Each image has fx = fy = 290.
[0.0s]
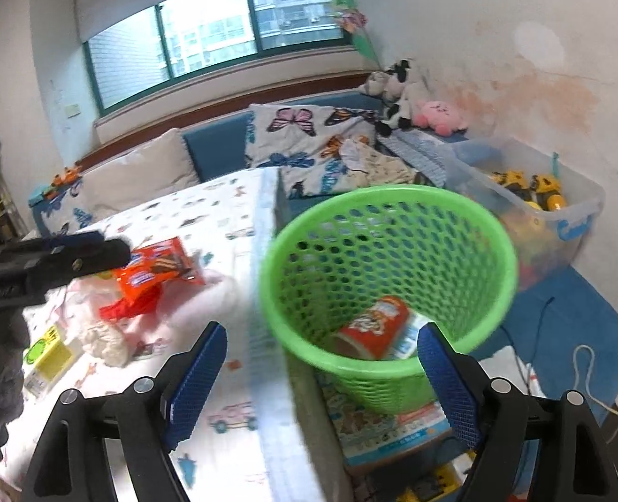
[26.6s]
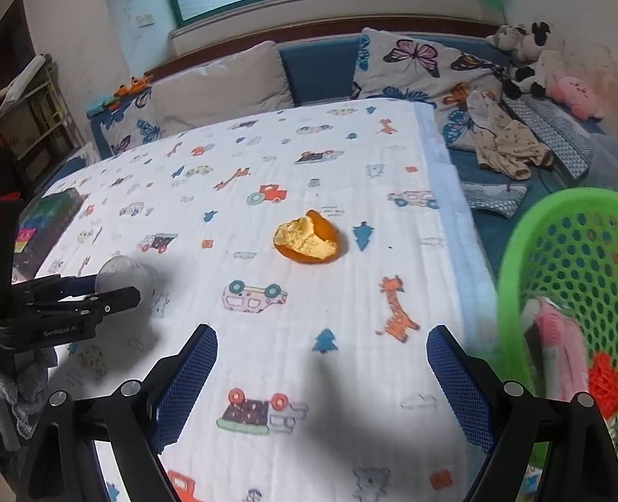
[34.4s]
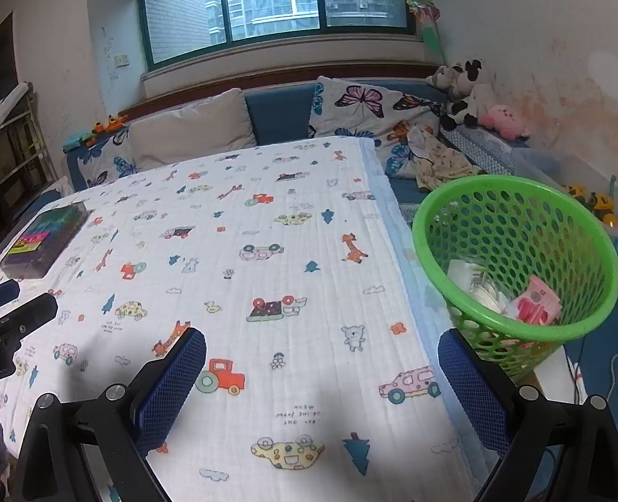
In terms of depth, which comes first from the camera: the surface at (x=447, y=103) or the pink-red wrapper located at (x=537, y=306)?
the pink-red wrapper located at (x=537, y=306)

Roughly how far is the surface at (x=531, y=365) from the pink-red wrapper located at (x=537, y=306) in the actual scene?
about 85 millimeters

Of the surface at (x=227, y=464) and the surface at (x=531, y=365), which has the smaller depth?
the surface at (x=227, y=464)

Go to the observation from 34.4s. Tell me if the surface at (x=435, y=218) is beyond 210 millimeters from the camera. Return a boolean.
true

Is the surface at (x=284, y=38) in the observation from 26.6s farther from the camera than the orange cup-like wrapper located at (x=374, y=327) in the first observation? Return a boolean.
true

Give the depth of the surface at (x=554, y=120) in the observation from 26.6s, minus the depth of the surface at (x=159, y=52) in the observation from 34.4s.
-1009 millimeters

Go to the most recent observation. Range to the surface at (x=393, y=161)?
about 1086 millimeters

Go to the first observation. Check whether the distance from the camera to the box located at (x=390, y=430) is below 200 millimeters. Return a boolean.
false

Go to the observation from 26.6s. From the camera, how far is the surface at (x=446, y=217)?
about 234 millimeters

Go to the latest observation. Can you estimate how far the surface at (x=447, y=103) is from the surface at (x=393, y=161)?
about 505 millimeters

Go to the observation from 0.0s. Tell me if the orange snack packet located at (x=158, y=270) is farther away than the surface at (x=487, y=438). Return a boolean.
true

